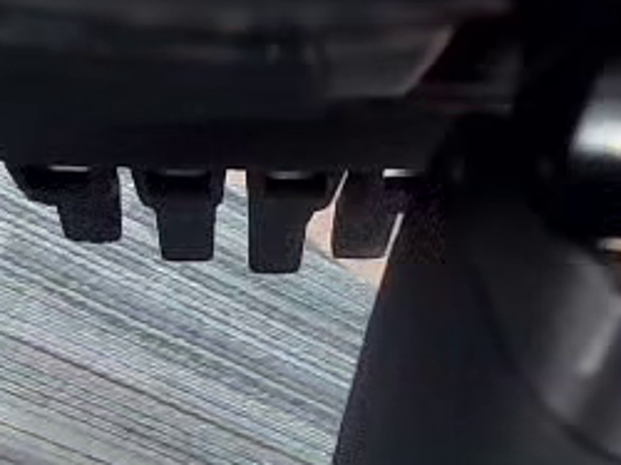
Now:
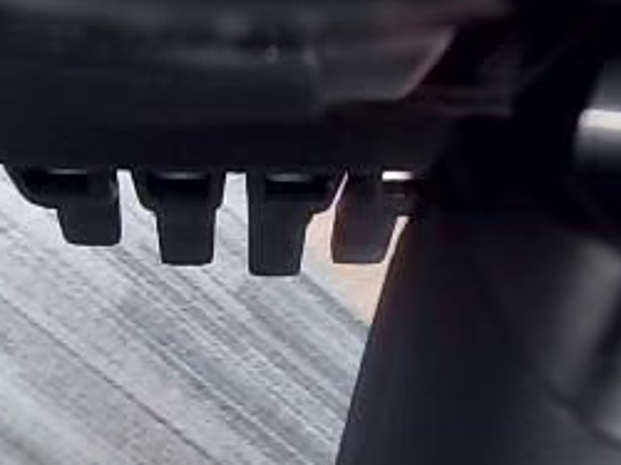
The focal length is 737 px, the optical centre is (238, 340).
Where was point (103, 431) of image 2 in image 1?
[22, 392]
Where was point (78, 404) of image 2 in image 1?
out of view
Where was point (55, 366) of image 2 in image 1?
out of view
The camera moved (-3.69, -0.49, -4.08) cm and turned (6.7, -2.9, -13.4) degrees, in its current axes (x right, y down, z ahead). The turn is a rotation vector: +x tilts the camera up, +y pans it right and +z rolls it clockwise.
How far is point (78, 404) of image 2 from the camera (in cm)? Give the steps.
Same point in image 1: out of view, so can't triangulate
Depth by eye ≈ 59.8 cm
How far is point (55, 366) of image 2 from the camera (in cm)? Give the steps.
Same point in image 1: out of view, so can't triangulate
Depth by eye ≈ 59.7 cm
